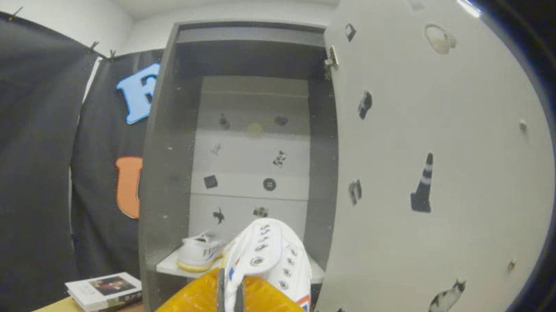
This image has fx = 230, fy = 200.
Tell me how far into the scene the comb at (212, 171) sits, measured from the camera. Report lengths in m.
I can't tell, because I don't see any comb.

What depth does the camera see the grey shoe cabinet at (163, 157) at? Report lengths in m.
0.406m.

